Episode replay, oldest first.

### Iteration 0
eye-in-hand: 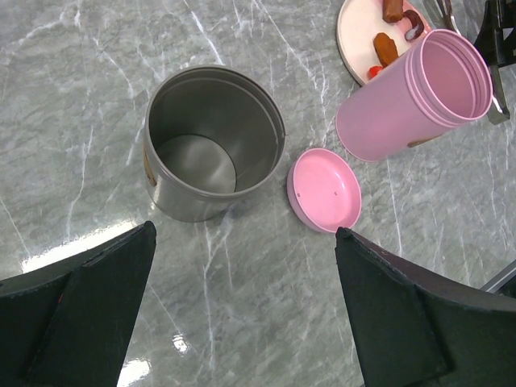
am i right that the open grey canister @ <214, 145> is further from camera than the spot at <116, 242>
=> Yes
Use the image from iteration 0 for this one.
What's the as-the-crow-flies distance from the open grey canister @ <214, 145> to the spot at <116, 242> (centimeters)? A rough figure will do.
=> 28

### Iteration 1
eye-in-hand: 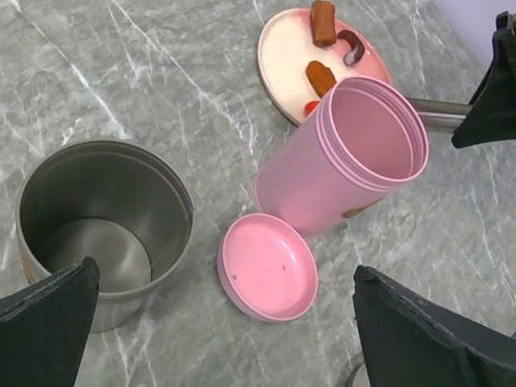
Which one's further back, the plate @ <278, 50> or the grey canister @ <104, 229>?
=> plate

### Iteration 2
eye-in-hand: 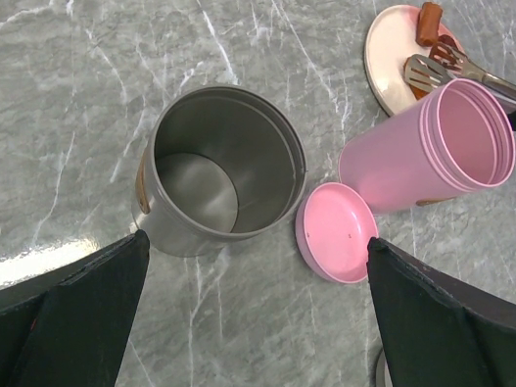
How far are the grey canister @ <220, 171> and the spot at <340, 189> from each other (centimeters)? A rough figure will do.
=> 14
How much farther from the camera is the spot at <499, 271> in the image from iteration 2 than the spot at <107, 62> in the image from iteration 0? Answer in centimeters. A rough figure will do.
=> 17
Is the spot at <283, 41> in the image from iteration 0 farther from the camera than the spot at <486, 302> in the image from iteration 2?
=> Yes
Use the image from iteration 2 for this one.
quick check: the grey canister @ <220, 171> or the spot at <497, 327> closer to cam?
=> spot at <497, 327>
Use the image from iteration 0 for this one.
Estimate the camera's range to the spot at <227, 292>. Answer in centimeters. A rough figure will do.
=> 36
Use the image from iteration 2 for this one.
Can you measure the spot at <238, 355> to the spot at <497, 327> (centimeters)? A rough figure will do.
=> 35
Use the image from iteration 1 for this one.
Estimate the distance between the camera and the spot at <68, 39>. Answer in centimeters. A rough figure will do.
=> 49
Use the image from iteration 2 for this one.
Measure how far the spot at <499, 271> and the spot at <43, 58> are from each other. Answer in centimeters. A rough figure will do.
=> 63
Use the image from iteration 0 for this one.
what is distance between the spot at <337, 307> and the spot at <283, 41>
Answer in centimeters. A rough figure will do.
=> 38
